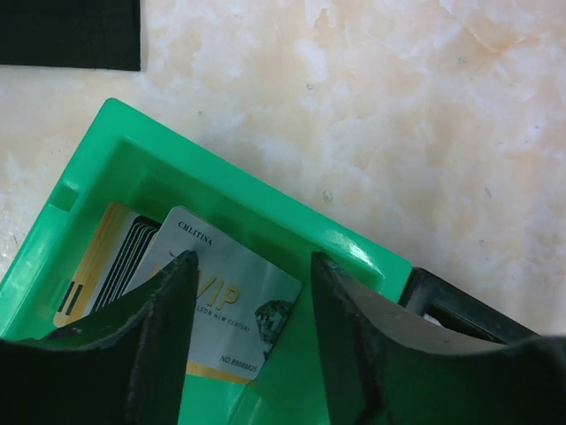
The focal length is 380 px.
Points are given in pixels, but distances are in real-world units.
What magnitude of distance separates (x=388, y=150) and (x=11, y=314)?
19.8 centimetres

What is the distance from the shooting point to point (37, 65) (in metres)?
0.177

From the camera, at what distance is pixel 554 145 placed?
258mm

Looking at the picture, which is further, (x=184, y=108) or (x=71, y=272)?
(x=184, y=108)

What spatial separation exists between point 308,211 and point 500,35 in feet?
0.674

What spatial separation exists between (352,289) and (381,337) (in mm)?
33

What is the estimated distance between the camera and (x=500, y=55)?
25.0 centimetres

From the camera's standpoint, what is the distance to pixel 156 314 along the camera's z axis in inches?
3.40

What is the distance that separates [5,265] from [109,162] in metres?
0.105

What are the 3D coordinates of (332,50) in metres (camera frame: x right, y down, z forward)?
(0.028, -0.093, 0.220)

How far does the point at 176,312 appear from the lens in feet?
0.351

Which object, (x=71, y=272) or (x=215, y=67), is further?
(x=215, y=67)

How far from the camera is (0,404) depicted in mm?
38

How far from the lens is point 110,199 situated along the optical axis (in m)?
0.131

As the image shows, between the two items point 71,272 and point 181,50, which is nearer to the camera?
point 71,272

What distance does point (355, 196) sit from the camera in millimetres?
222

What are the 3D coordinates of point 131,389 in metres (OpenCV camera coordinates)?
(-0.028, 0.033, 0.068)

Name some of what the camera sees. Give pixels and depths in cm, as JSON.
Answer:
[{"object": "silver card", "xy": [243, 293], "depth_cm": 15.2}, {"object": "gold card", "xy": [88, 257], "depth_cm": 13.0}]
